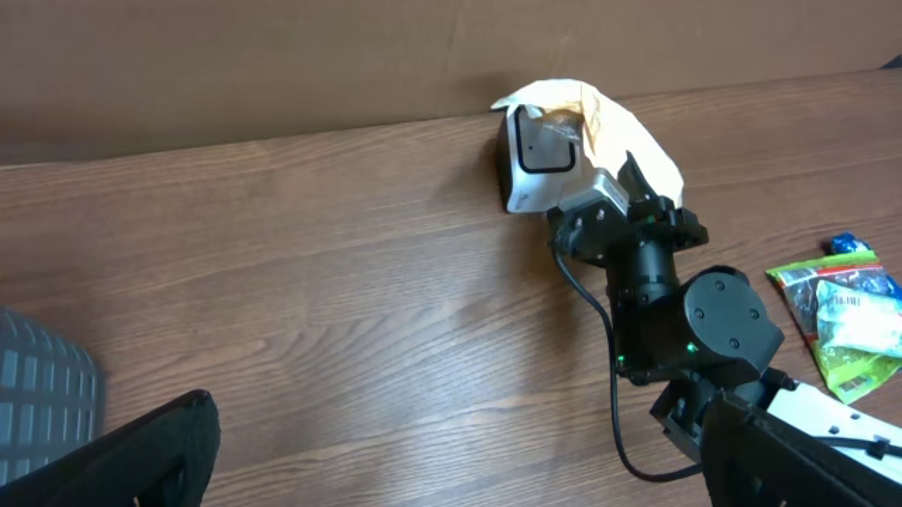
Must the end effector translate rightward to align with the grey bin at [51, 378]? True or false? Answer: false
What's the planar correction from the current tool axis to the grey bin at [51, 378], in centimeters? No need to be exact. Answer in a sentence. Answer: Shift 32 cm to the left and 17 cm down.
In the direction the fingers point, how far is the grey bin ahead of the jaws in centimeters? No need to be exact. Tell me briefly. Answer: Roughly 21 cm.
